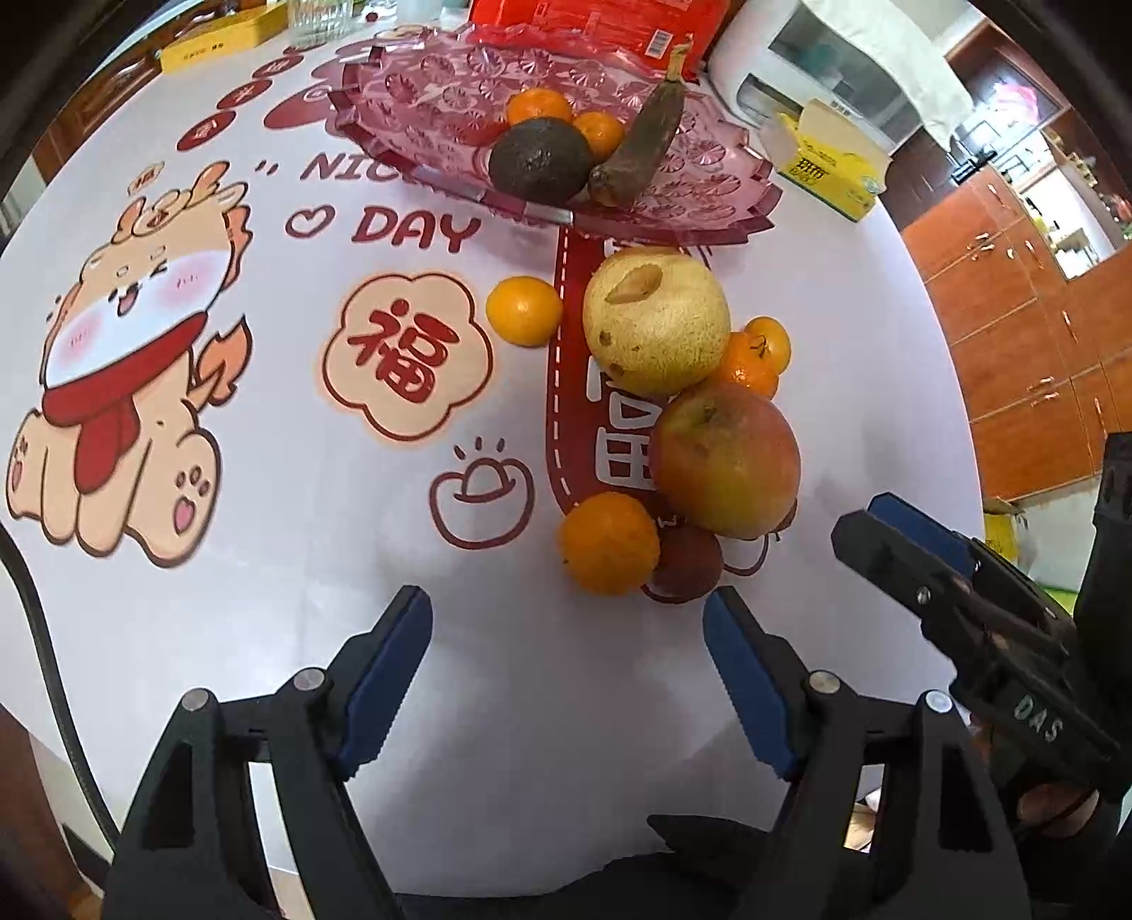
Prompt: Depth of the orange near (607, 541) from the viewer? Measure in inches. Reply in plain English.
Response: The depth of the orange near (607, 541) is 6.2 inches.

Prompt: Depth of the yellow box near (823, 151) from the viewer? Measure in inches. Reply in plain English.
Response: The depth of the yellow box near (823, 151) is 12.3 inches.

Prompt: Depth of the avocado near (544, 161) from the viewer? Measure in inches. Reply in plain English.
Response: The depth of the avocado near (544, 161) is 7.2 inches.

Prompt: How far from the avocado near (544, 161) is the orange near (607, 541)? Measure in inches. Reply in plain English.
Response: The orange near (607, 541) and the avocado near (544, 161) are 7.6 inches apart.

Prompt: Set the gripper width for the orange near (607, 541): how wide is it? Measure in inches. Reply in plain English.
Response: The orange near (607, 541) has a width of 1.4 inches.

